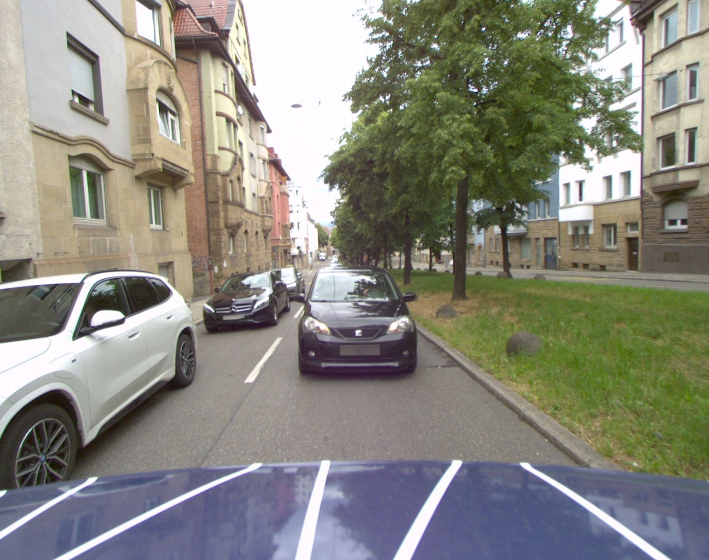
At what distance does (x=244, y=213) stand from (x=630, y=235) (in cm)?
2439

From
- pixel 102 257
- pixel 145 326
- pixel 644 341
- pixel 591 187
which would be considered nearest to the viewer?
pixel 145 326

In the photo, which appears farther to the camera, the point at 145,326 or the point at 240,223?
the point at 240,223

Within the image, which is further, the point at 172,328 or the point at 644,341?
the point at 644,341

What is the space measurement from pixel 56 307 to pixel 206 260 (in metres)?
19.7

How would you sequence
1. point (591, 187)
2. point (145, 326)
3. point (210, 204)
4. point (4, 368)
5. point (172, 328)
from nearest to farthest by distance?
1. point (4, 368)
2. point (145, 326)
3. point (172, 328)
4. point (210, 204)
5. point (591, 187)

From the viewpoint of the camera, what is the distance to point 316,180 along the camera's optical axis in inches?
644

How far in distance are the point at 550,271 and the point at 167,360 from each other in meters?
34.8

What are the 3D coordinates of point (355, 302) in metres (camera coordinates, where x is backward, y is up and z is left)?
(-6.96, -0.40, 0.03)

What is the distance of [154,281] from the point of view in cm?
1344

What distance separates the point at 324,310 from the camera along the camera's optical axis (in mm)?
5736

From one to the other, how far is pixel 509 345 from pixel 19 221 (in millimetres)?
9812

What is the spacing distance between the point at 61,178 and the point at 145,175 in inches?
141

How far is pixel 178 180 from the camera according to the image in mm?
15348

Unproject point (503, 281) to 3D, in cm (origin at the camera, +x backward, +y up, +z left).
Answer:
(-1788, -2, -650)

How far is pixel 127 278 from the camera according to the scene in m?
11.7

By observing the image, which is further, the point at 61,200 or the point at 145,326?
the point at 61,200

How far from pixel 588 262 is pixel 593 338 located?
89.0 feet

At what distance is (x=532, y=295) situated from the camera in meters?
12.7

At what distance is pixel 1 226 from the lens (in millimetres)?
7216

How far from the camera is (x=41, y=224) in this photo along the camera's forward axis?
825cm

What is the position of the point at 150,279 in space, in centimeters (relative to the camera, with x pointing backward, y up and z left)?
(-1316, 1, 727)

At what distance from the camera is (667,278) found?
20.6m
